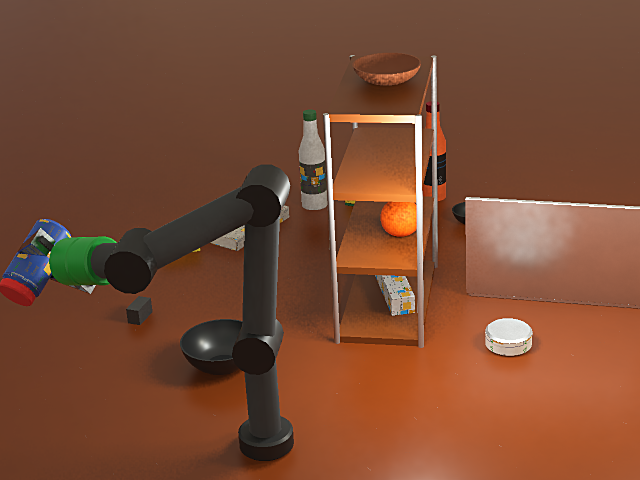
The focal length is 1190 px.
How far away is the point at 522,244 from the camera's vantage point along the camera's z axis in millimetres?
2274

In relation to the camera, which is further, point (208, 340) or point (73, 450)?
point (208, 340)

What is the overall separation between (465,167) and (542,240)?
704 mm

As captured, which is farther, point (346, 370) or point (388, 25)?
point (388, 25)

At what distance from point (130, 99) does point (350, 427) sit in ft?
5.826

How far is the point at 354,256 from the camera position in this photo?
219.8cm

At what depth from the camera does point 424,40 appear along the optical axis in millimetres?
3865

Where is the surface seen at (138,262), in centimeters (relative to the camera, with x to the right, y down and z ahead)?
(-25.2, 3.1, 165.6)

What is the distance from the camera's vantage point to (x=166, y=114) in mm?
3372

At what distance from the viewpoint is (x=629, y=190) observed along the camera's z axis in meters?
2.772

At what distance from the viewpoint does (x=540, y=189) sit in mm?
2801

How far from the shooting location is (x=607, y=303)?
2.303 meters

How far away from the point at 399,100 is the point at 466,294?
0.488 meters

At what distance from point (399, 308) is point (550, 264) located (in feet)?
0.990

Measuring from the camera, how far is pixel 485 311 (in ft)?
7.591

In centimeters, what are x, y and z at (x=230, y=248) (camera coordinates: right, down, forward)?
(-19.6, 1.9, 260.5)
